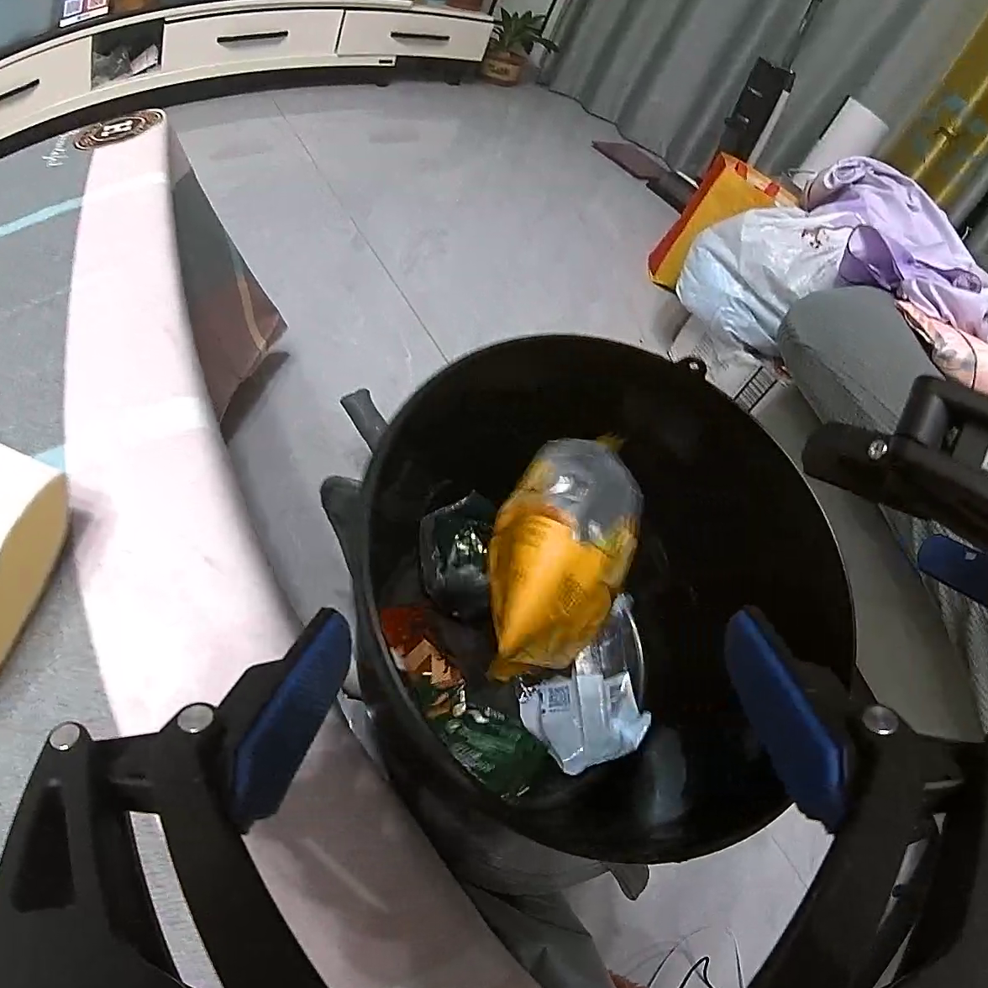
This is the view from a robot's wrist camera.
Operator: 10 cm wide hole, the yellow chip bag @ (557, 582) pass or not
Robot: yes
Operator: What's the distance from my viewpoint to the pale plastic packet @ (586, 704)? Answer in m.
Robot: 0.278 m
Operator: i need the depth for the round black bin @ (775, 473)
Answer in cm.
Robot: 24.9 cm
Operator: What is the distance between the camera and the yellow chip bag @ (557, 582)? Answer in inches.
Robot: 8.8 in
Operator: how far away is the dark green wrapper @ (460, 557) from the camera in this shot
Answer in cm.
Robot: 28.2 cm
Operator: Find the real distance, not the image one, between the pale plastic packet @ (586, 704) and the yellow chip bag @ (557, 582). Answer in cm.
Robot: 10.5 cm
